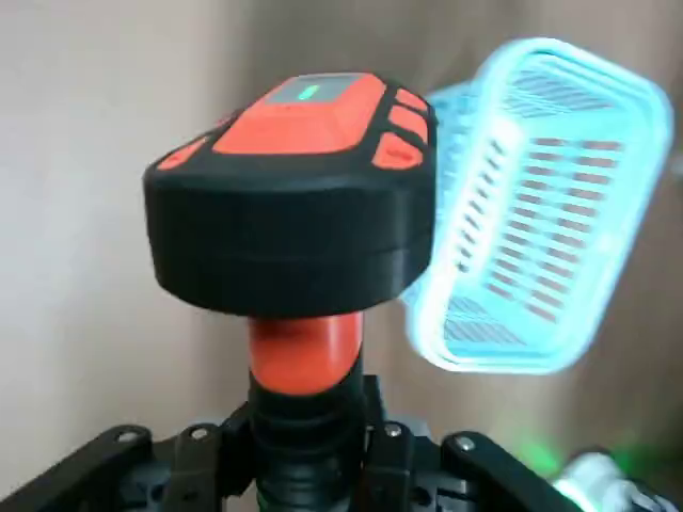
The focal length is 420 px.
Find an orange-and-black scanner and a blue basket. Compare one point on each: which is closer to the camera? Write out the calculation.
Orange-and-black scanner: pixel (290, 218), depth ≈ 7.5 cm
Blue basket: pixel (553, 143), depth ≈ 49.6 cm
Compare the depths: 7.5 < 49.6
Closer to the camera: orange-and-black scanner
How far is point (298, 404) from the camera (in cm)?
10.6
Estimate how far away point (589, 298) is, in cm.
46.7
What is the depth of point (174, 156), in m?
0.089
